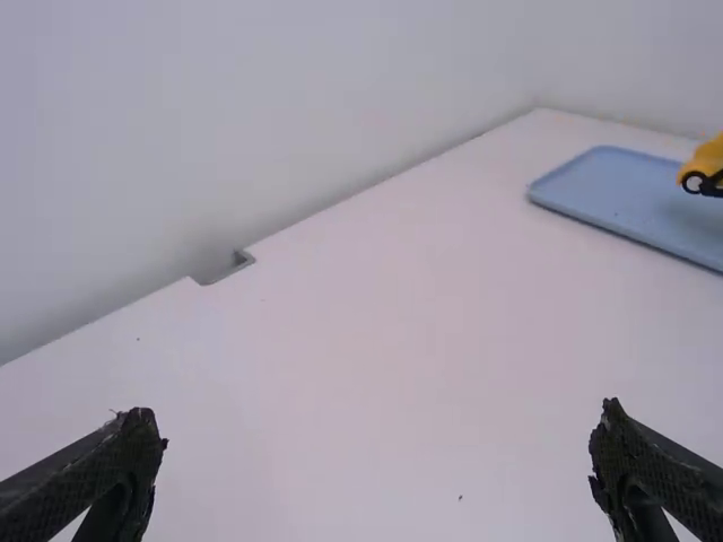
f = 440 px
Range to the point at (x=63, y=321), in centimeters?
Roughly 40.1 centimeters
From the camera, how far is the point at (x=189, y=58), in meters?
Roughly 0.394 meters
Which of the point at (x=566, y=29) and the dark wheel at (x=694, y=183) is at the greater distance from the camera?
The point at (x=566, y=29)
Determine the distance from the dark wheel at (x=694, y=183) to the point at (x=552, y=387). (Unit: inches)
Roughly 13.4 inches
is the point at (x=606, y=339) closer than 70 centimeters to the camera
Yes
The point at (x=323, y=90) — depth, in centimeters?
Roughly 52.4 centimeters
